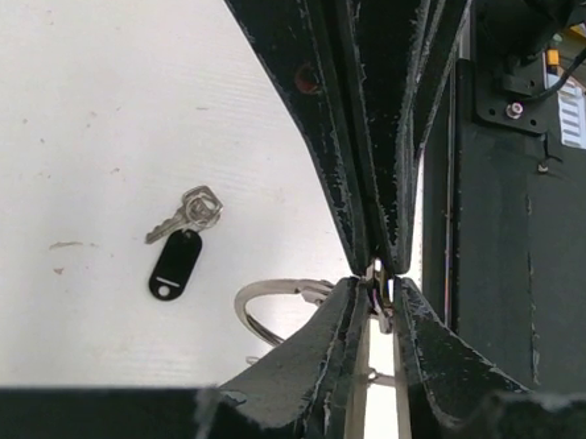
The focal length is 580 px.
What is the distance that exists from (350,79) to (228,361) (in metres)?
0.28

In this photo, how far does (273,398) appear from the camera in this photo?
2.90 inches

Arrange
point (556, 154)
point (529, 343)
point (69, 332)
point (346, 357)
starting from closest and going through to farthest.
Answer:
point (346, 357), point (69, 332), point (529, 343), point (556, 154)

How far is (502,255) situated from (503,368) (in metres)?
0.09

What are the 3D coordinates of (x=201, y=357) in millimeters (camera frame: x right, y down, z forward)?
(-54, 84, 361)

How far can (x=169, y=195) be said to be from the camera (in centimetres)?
39.1

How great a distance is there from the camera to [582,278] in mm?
429

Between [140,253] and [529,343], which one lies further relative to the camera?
[529,343]

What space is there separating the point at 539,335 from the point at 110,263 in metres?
0.30

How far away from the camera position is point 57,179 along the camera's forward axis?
382mm

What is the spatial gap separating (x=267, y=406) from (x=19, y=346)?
0.32 meters

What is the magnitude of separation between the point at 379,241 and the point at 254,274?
25.8cm

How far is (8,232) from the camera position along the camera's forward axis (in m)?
0.37

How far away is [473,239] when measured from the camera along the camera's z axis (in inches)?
16.67

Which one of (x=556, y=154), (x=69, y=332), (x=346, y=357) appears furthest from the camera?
(x=556, y=154)

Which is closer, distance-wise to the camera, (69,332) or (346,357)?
(346,357)

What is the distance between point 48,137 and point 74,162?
23mm

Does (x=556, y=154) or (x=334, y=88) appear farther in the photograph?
(x=556, y=154)

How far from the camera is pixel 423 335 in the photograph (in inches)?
3.86

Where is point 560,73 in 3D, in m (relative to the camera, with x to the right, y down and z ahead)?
(0.248, -0.137, 0.502)

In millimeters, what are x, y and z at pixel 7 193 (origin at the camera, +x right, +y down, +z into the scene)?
(-169, -16, 374)

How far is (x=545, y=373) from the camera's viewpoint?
1.300 ft

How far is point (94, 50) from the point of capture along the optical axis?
415mm
